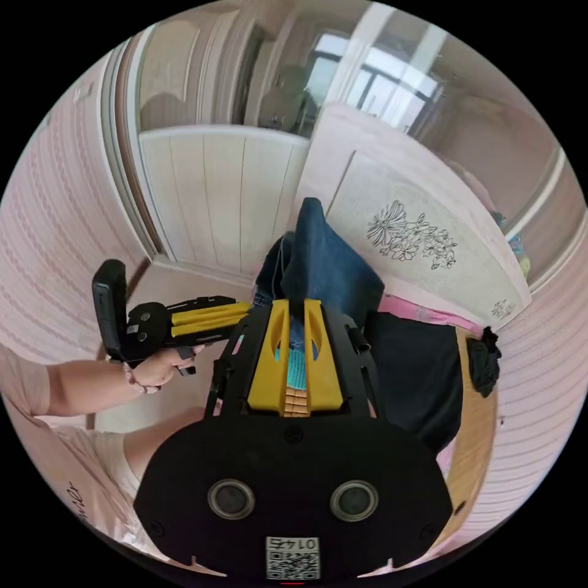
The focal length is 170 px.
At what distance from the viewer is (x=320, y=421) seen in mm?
47
